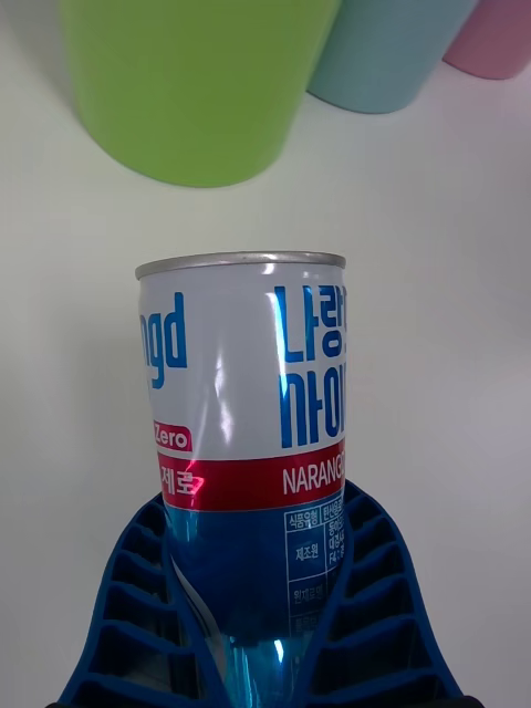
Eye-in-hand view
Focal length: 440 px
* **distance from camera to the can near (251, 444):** 0.09 metres
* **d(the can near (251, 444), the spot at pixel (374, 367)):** 0.19 metres
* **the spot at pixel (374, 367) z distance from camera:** 0.27 metres
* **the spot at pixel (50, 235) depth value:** 0.26 metres
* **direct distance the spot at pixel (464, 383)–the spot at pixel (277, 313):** 0.23 metres
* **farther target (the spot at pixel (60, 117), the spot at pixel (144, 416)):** the spot at pixel (60, 117)
